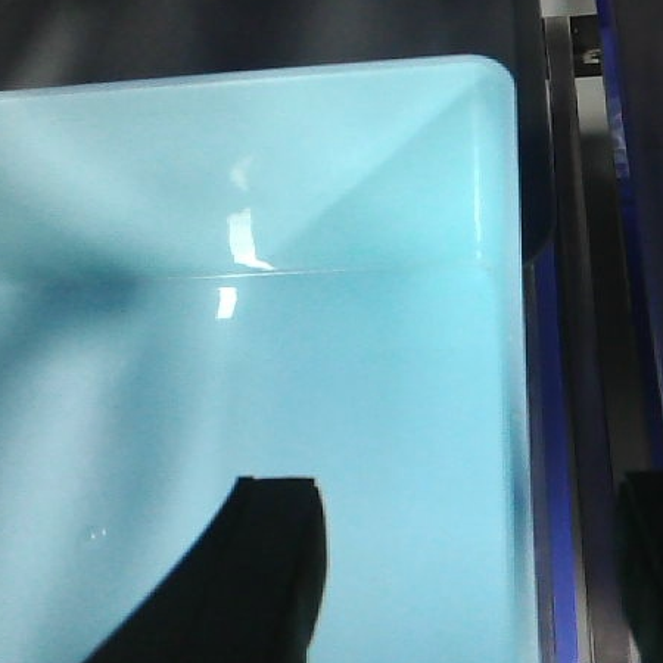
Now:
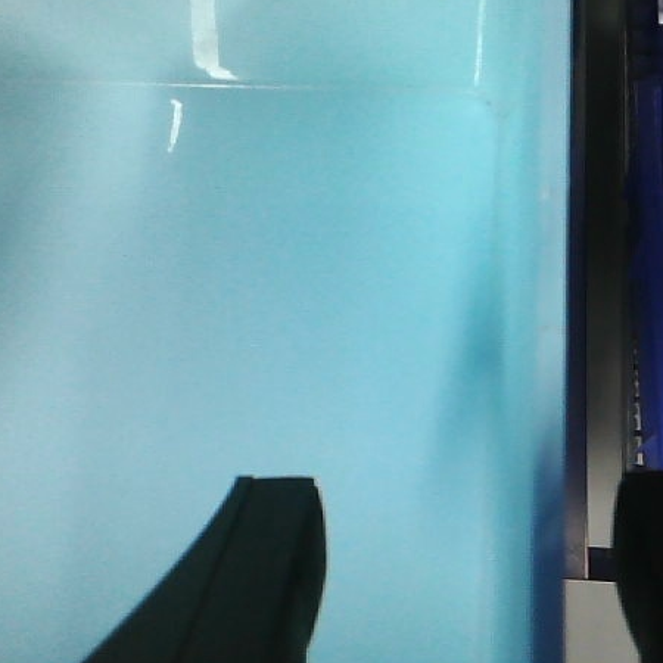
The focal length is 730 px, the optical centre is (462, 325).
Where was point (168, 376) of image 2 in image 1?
hidden
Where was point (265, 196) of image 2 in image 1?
[322, 346]
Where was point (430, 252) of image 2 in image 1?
[448, 380]
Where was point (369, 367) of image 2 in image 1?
[405, 471]
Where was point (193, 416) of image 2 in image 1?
hidden
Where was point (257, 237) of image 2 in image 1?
[317, 377]
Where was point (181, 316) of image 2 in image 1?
[263, 440]
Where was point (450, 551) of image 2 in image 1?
[477, 620]
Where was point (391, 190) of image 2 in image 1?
[415, 335]
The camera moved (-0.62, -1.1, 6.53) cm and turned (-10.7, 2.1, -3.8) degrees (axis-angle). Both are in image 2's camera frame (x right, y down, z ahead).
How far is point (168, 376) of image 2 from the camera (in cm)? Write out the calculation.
Same point in image 1: hidden, so can't triangulate
Depth by eye ≈ 20.2 cm
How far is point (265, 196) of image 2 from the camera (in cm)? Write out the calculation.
Same point in image 1: (322, 346)
Lens distortion: small
With the camera's turn undone = (322, 346) rotated by (10.7, -2.1, 3.8) degrees = (295, 198)
Disparity in x = 295 − 265 = 30 px
Pixels from centre = 295 − 462 = -167 px
Depth = (focal length × move right − pixels from centre × move ahead) ÷ disparity = (730 × (-0.62) − (-167) × 6.53) ÷ 30 = (-452.6 − (-1090.51)) ÷ 30 = 637.91 ÷ 30 = 21.3 cm
